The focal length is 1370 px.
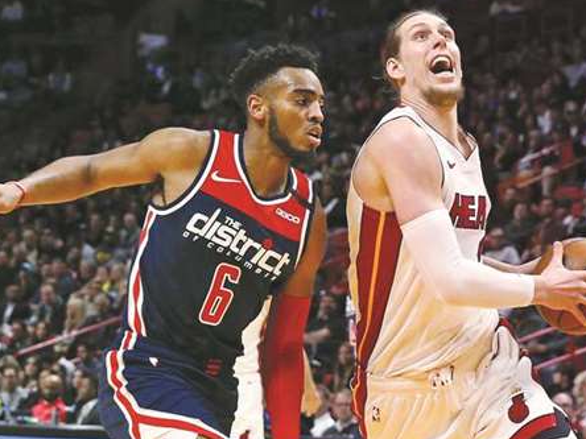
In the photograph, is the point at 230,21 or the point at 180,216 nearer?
the point at 180,216

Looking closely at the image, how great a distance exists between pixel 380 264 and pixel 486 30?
615 inches

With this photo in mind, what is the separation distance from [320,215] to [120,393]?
0.94 meters

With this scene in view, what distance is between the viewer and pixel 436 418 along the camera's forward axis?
14.0ft

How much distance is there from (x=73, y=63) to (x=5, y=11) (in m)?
1.49

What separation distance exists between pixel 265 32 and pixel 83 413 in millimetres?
12768

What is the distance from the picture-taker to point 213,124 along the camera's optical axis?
1910 centimetres

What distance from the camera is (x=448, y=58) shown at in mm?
4411

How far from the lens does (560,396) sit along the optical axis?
8.75m

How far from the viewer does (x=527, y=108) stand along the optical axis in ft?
49.7

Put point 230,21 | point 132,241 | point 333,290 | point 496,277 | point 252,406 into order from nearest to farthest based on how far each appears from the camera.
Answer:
point 496,277 < point 252,406 < point 333,290 < point 132,241 < point 230,21

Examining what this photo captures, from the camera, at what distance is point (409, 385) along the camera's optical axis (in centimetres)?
431

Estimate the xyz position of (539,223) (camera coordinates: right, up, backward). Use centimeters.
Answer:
(219, -4, -1216)

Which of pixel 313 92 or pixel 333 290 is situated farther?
pixel 333 290

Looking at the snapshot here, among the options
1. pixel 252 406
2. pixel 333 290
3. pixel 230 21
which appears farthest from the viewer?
pixel 230 21

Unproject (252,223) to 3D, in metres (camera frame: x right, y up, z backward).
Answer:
(-0.14, -0.01, -4.67)

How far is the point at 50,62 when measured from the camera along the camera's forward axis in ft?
77.5

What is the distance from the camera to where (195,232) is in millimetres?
4604

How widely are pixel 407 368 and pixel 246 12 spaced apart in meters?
19.2

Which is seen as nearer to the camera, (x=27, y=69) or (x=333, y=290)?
(x=333, y=290)

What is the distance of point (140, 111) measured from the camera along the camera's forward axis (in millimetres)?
20765

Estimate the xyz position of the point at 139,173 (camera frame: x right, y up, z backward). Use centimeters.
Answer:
(-52, 16, -462)

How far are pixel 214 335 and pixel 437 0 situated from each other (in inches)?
686
